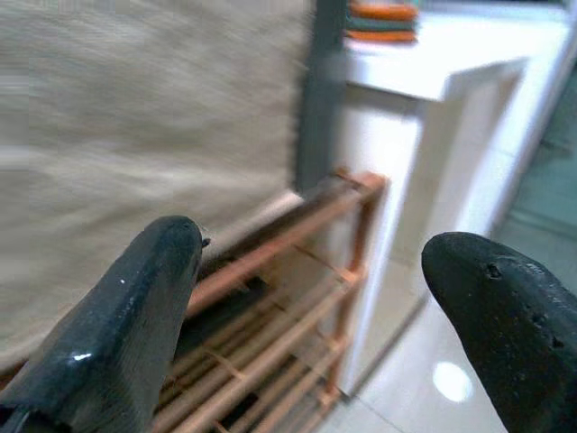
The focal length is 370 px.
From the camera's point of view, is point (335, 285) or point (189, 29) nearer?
point (189, 29)

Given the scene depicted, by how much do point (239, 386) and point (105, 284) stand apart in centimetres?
42.0

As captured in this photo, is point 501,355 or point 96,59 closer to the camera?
point 501,355

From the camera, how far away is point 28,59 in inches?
6.66

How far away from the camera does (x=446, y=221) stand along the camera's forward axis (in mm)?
841

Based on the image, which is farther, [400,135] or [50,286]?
[400,135]

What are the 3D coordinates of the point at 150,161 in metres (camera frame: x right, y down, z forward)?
(-0.092, -0.032, 0.235)

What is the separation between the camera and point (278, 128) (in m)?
0.321

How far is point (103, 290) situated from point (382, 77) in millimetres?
464

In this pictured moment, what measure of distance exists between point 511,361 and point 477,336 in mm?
11

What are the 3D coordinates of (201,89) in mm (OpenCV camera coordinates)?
(-60, -83, 245)

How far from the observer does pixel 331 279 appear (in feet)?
1.971

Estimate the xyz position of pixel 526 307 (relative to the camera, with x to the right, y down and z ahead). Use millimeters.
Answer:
(43, 17, 65)

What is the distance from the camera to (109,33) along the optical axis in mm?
190

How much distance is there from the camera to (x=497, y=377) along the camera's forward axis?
0.243 ft

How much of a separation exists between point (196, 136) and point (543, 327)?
0.235 meters

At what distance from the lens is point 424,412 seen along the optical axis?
0.826m

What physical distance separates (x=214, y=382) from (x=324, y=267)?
26.9 centimetres

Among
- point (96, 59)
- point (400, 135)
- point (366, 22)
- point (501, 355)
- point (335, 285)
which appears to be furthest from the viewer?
point (366, 22)

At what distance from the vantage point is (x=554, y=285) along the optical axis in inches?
2.60

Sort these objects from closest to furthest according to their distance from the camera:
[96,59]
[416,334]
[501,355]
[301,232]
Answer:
1. [501,355]
2. [96,59]
3. [301,232]
4. [416,334]

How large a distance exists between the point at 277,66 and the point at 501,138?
74.3cm

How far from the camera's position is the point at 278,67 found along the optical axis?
0.293m
